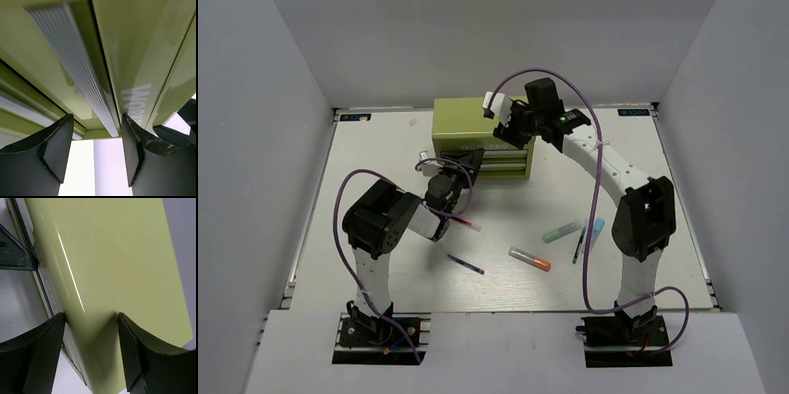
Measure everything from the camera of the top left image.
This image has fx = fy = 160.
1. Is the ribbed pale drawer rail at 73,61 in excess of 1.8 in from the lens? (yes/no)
yes
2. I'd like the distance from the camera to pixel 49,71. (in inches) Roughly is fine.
Depth: 4 in.
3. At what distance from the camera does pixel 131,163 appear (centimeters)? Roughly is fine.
I'd say 9 cm.
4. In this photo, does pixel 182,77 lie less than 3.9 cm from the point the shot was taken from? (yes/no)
no
